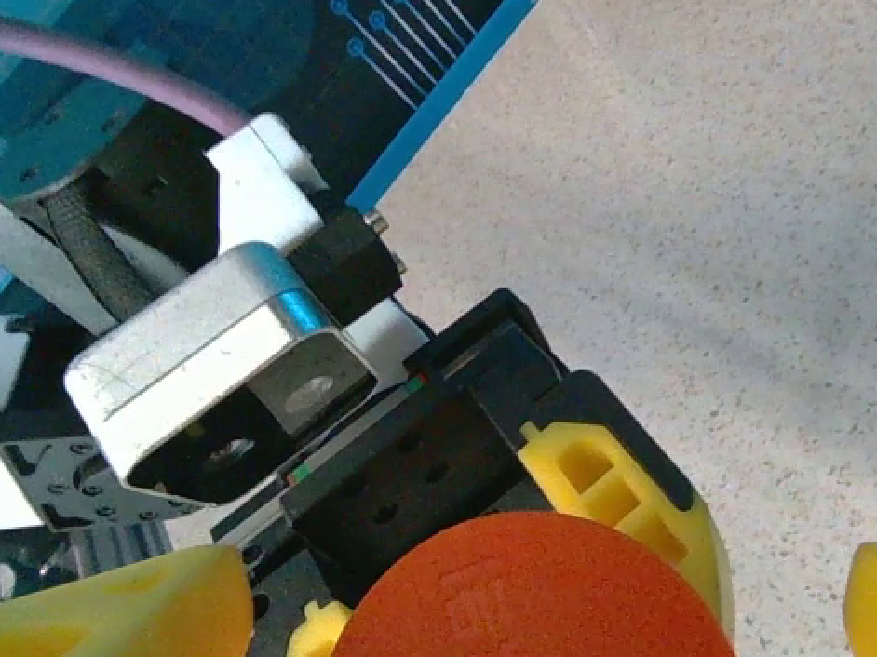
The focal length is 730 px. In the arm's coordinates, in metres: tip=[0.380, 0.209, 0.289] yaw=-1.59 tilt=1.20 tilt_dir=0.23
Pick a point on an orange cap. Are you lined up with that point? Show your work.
Orange cap: at (533, 650)
Spot straight below the gripper: (546, 581)
Error right in the picture ≈ 0.001 m
Error up in the picture ≈ -0.010 m
Picture right, in the arm's axes = (cos(yaw), sin(yaw)) = (cos(-1.59), sin(-1.59)) = (-0.019, -1.000)
Picture up, in the arm's axes = (-sin(yaw), cos(yaw)) = (1.000, -0.019)
Move = error right × picture right + error up × picture up = 0.001 × (-0.019, -1.000) + (-0.010) × (1.000, -0.019) = (-0.010, -0.001) m
New position = tip + move = (0.380, 0.209) + (-0.010, -0.001) = (0.370, 0.208) m
Distance to move = √((-0.010)² + (-0.001)²) = 0.010 m
Lined up (within 0.02 m)? 0.010 < 0.02, so yes
